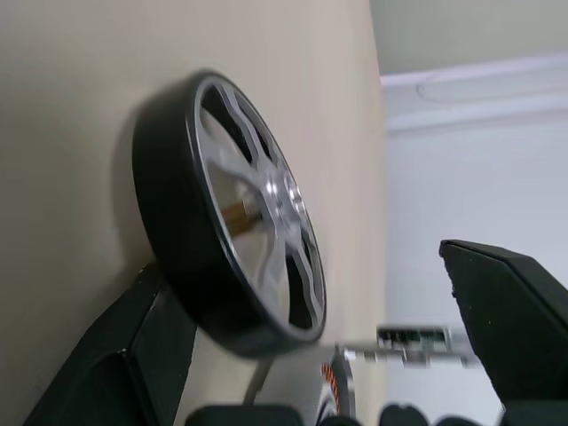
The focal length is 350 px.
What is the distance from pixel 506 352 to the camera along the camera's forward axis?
0.244 feet

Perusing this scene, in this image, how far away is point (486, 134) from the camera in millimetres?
876

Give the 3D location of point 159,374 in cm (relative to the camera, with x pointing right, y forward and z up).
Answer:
(-2.5, 6.9, -3.2)

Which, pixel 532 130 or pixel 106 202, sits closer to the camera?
pixel 106 202

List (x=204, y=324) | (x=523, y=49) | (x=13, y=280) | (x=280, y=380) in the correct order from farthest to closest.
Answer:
(x=523, y=49) → (x=280, y=380) → (x=204, y=324) → (x=13, y=280)

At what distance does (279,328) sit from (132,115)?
0.201 ft

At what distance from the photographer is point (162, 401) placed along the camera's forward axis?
0.069 metres

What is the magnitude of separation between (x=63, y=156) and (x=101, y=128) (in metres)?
0.011

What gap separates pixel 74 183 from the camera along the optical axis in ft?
0.227

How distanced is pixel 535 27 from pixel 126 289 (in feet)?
3.450

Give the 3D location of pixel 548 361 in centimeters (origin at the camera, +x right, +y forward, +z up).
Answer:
(4.9, 6.4, -2.7)

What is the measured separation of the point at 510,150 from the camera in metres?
0.851

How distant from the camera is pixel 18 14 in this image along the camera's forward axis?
60mm

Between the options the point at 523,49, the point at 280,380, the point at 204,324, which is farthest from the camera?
the point at 523,49

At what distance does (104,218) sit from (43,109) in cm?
2.4

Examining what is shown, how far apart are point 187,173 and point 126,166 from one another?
1.8cm

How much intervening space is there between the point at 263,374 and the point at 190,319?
0.073 metres

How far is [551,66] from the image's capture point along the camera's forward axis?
0.862 metres

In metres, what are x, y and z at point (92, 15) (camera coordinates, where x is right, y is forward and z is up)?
(-0.040, 0.073, 0.042)

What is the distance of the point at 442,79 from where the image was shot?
37.06 inches

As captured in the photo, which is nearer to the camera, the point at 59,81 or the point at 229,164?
the point at 59,81

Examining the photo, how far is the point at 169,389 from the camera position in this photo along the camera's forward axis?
7.3 cm
